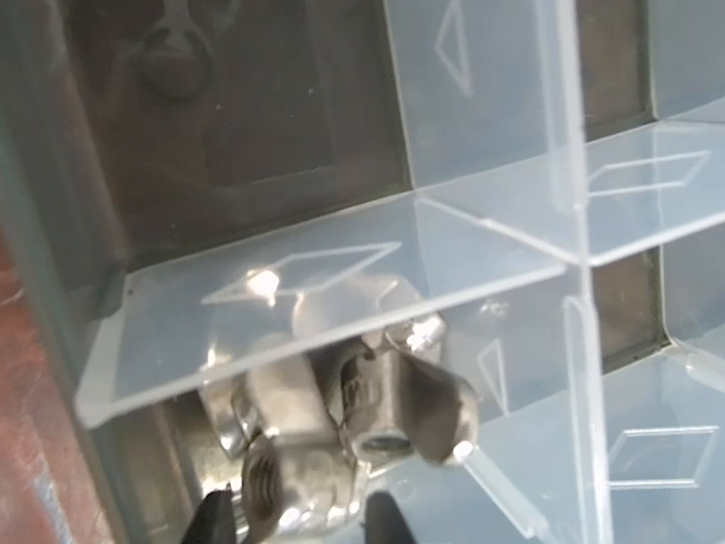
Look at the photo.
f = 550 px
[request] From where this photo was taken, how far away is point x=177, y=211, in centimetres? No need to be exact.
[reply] Maybe 12 centimetres.
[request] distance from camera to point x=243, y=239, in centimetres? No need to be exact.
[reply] Roughly 12 centimetres.
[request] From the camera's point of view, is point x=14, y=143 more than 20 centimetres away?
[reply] No
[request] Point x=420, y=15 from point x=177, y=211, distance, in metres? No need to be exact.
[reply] Estimated: 0.06 metres.
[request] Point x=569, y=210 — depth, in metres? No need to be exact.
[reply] I'd estimate 0.08 metres.
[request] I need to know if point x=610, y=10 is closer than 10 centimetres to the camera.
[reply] No
